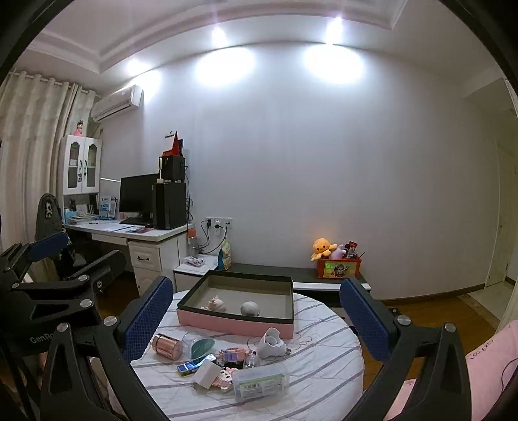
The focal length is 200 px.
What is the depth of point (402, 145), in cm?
131.3
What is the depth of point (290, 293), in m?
0.559
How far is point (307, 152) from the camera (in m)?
1.481
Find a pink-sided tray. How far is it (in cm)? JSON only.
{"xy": [236, 323], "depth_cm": 40.3}
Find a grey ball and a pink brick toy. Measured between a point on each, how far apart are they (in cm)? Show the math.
Grey ball: at (250, 308), depth: about 41.7 cm
Pink brick toy: at (225, 378), depth: about 25.5 cm
Difference in the image plane: about 7.8 cm
Depth difference = 41.7 - 25.5 = 16.2 cm
Total distance = sqrt(difference in the image plane^2 + depth difference^2) = sqrt(7.8^2 + 16.2^2) = 18.0 cm
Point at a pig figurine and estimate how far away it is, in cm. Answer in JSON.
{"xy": [215, 303], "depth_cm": 46.7}
